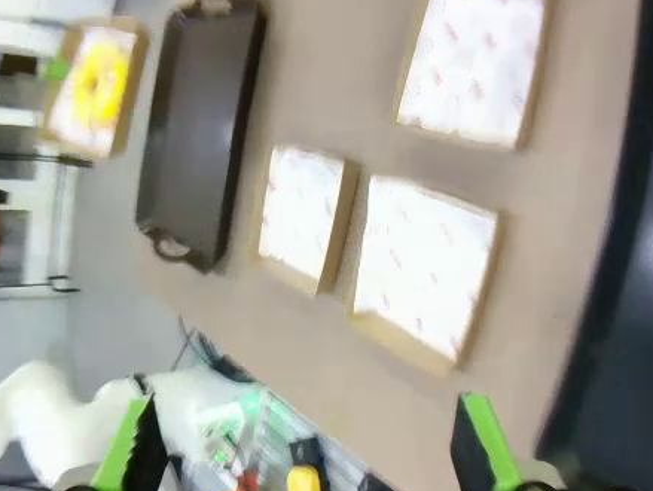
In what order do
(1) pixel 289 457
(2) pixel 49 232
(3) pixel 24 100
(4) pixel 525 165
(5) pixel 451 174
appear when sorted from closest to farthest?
1. (4) pixel 525 165
2. (5) pixel 451 174
3. (1) pixel 289 457
4. (3) pixel 24 100
5. (2) pixel 49 232

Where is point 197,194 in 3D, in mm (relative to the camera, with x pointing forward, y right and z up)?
(781, -191, 77)

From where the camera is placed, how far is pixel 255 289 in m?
0.676

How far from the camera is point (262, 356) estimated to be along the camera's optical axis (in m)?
0.664

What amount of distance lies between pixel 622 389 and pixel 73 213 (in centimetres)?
407.3

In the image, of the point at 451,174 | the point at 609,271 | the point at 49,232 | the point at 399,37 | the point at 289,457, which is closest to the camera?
the point at 609,271

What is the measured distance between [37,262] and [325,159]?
3.788m

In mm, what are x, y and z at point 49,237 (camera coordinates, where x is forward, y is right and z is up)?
(3683, -2069, 71)

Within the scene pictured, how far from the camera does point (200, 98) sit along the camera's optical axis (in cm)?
78.4

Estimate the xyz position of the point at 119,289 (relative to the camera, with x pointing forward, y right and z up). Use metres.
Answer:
(3.130, -1.262, -0.266)

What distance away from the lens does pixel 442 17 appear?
0.465 metres

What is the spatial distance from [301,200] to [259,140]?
13.5 cm

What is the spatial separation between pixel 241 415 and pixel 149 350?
2.116m

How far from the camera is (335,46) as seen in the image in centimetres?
57.4

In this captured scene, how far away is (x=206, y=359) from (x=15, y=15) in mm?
3382

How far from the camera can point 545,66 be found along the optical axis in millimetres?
397

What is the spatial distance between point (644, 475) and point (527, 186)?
0.243 m

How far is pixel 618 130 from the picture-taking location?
0.354m

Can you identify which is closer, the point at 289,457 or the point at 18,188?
the point at 289,457

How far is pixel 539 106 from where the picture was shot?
40.3 centimetres

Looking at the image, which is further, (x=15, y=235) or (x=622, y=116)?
(x=15, y=235)

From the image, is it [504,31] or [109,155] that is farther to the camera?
[109,155]

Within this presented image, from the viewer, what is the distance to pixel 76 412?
29.54 inches
